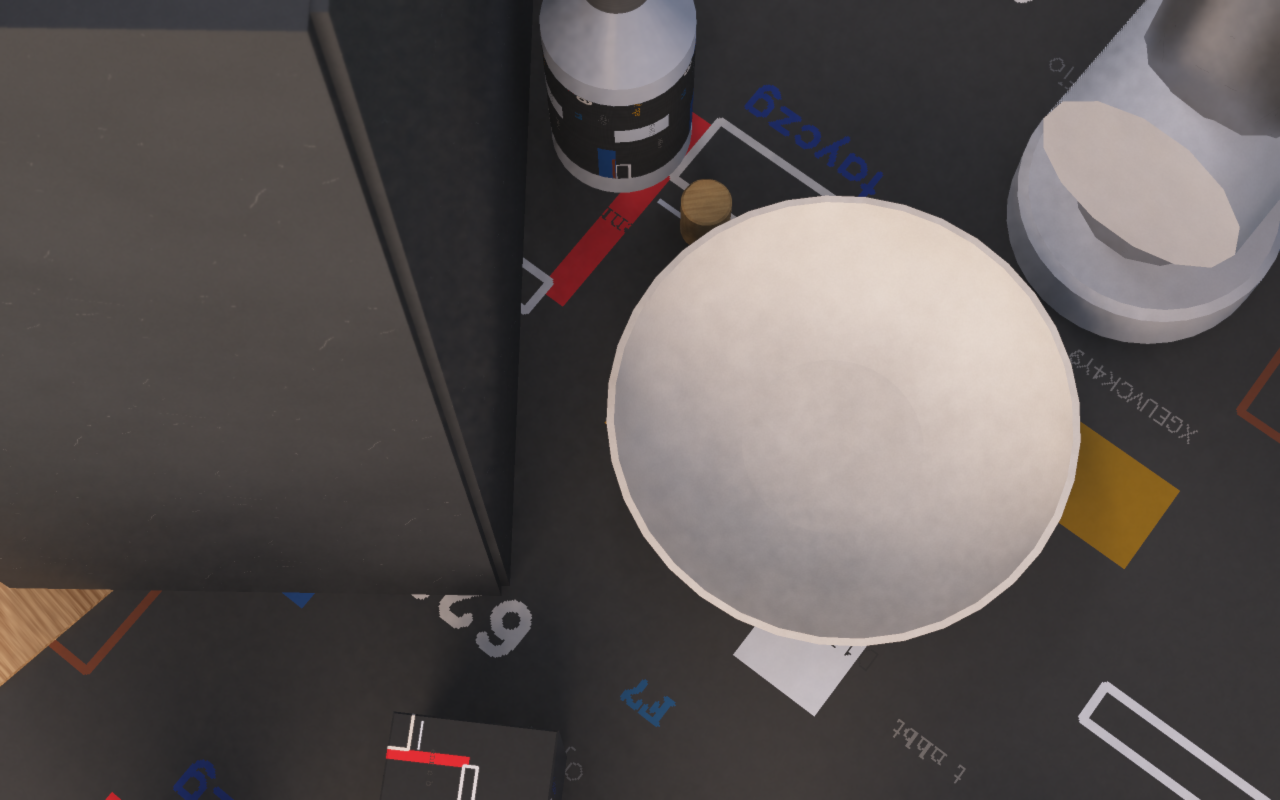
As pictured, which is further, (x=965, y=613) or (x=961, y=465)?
(x=961, y=465)

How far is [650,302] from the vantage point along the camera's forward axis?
0.80 meters

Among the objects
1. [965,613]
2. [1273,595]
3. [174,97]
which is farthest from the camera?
[1273,595]

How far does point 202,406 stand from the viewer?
1.861 ft

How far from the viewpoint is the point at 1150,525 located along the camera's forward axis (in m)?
0.82

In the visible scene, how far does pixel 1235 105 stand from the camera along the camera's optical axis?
68.1 cm

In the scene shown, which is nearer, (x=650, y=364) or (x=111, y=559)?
(x=111, y=559)

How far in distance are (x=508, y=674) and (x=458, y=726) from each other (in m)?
0.08

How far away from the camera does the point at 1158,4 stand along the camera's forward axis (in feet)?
2.40

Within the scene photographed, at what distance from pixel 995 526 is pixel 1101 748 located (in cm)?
10.1

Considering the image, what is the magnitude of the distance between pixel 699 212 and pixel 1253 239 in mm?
239

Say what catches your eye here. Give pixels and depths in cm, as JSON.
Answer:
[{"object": "cylinder", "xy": [703, 208], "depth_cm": 83.3}]

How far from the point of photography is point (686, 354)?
824 mm

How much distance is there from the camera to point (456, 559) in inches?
29.36

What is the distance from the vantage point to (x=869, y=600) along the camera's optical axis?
790mm

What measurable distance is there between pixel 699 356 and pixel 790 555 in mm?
95

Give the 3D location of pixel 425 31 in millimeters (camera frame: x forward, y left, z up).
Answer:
(498, 56, 96)

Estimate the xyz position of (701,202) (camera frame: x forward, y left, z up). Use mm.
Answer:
(834, -27, 86)
